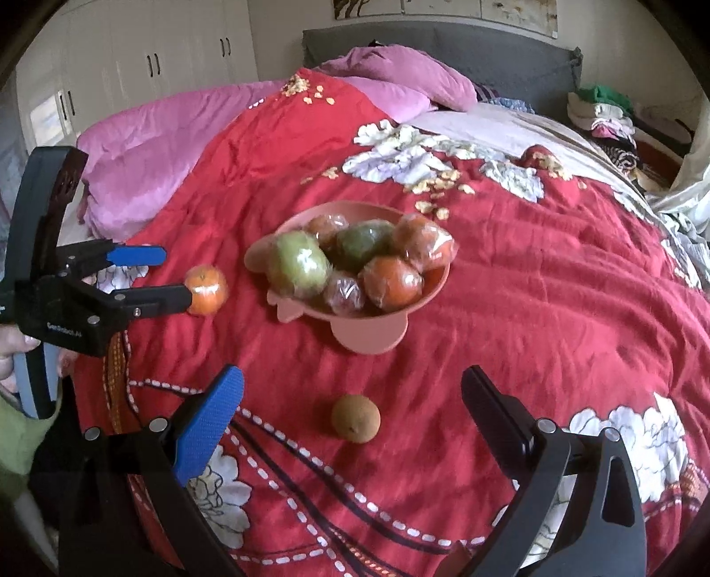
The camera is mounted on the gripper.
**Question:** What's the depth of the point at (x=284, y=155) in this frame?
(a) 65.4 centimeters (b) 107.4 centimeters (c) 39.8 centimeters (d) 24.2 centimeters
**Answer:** (c) 39.8 centimeters

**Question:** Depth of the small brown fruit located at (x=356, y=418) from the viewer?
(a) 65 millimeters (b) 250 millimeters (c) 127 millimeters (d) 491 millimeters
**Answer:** (c) 127 millimeters

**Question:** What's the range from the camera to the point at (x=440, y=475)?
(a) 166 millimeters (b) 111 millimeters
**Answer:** (b) 111 millimeters

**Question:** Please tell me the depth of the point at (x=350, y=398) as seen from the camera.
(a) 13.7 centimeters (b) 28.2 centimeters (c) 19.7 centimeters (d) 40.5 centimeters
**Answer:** (a) 13.7 centimeters

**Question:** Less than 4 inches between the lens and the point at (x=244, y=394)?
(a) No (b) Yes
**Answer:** (a) No

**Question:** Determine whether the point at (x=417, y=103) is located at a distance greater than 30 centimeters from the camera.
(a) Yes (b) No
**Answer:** (a) Yes

